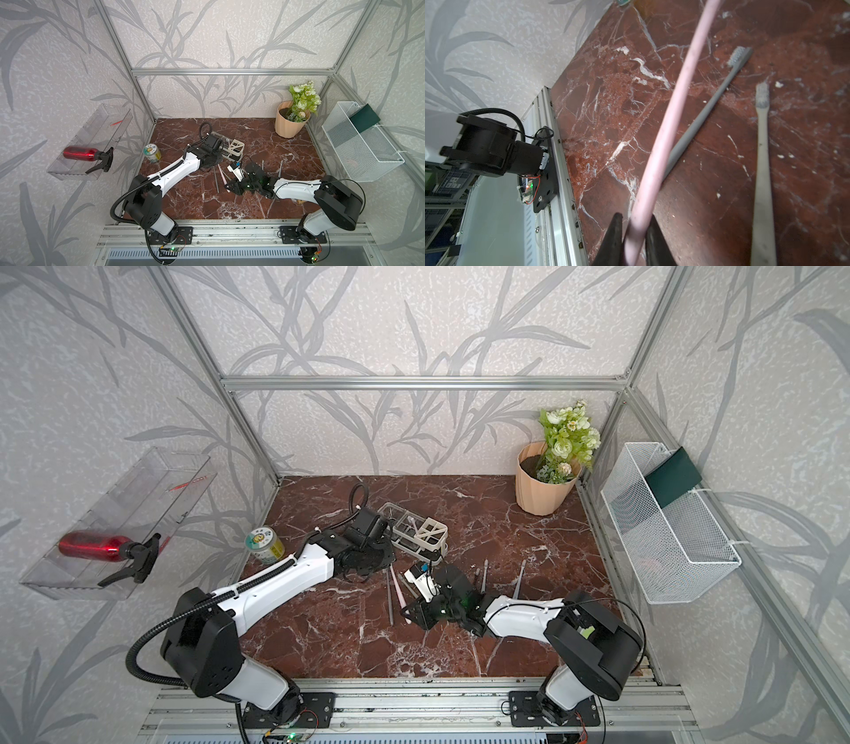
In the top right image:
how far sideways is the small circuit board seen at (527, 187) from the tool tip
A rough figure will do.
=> My estimate is 24 cm to the left.
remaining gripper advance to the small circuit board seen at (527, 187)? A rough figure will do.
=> Still 19 cm.
